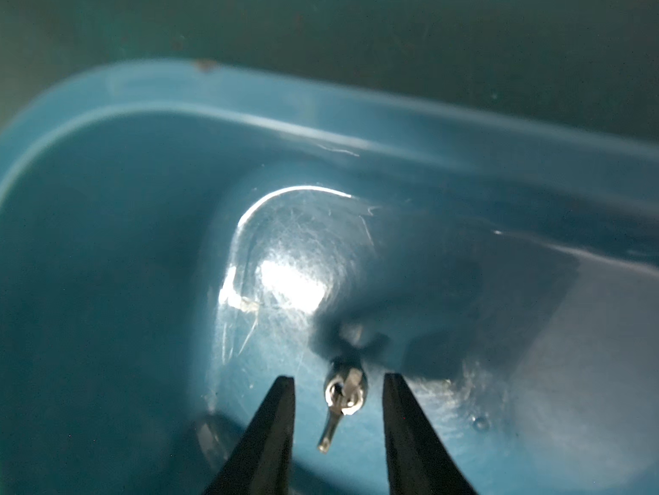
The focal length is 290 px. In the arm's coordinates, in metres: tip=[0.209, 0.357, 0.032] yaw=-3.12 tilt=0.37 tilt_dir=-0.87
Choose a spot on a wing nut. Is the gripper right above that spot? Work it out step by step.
Wing nut: pixel (343, 393)
Going straight down, the gripper lands at: (343, 366)
Offset right in the picture ≈ 0.001 m
Offset up in the picture ≈ -0.009 m
Picture right, in the arm's axes = (cos(yaw), sin(yaw)) = (cos(-3.12), sin(-3.12)) = (-1.000, -0.022)
Picture up, in the arm's axes = (-sin(yaw), cos(yaw)) = (0.022, -1.000)
Move = offset right × picture right + offset up × picture up = 0.001 × (-1.000, -0.022) + (-0.009) × (0.022, -1.000) = (-0.001, 0.009) m
New position = tip + move = (0.209, 0.357) + (-0.001, 0.009) = (0.208, 0.366) m
Length of the move = √((-0.001)² + 0.009²) = 0.009 m
Lined up (within 0.02 m)? 0.009 < 0.02, so yes
